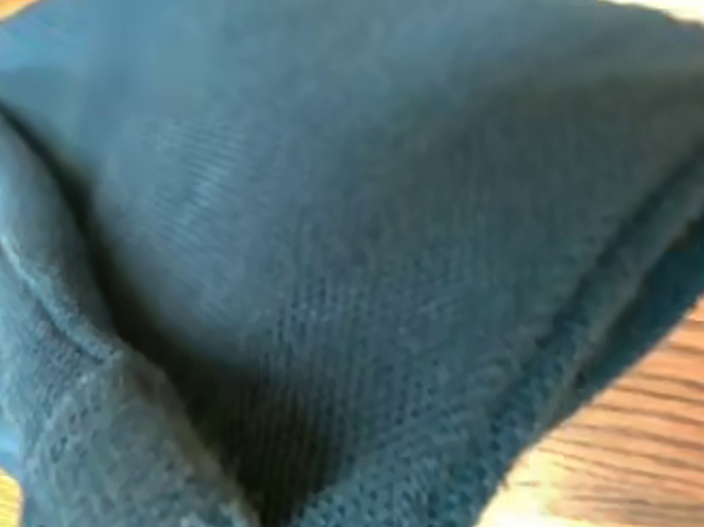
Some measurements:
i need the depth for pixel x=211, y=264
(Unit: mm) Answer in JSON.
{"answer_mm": 123}
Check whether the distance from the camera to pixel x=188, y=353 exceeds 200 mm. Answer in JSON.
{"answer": false}
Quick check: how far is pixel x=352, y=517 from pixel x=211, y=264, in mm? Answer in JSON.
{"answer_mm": 54}
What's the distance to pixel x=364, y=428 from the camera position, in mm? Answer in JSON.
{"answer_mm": 95}
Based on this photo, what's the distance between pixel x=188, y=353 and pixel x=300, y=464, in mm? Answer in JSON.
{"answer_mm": 31}
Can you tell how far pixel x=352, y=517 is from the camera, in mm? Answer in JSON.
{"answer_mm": 88}
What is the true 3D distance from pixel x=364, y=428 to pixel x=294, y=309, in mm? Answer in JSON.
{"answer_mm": 24}
